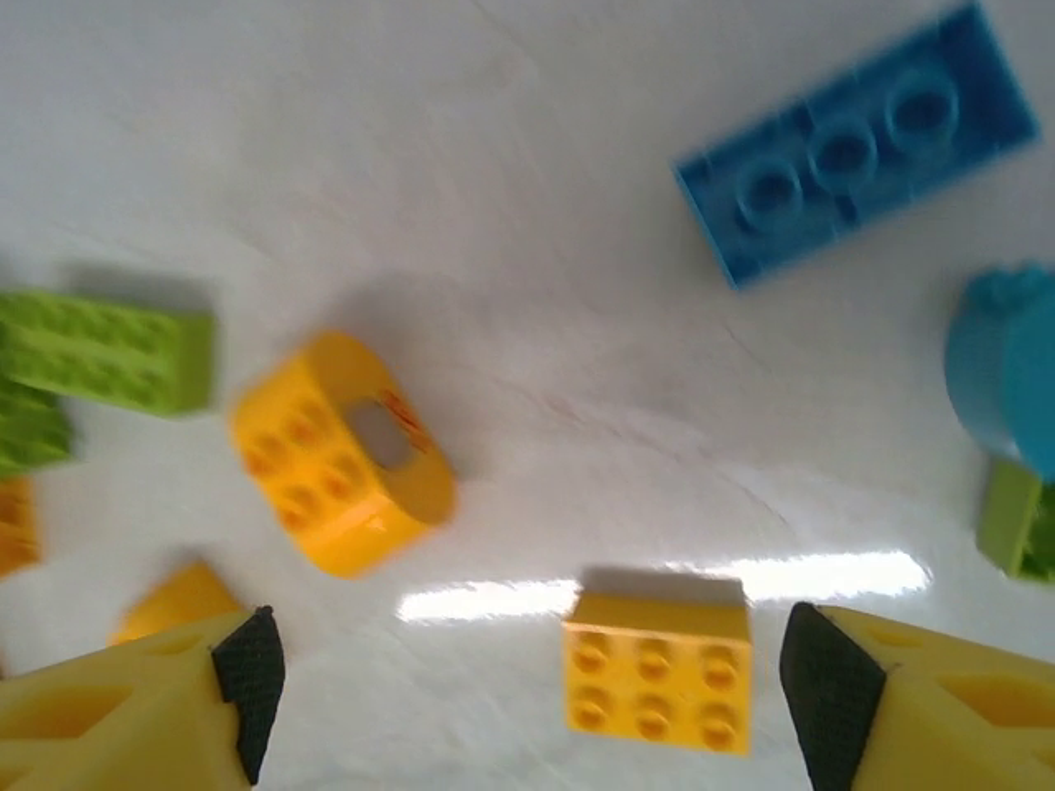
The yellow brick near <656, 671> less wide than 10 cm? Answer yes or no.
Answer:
Yes
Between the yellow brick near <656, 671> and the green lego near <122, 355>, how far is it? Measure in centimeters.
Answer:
About 18.2 cm
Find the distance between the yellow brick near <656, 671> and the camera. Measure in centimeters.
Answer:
About 16.6 cm
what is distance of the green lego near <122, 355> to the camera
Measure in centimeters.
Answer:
About 19.9 cm
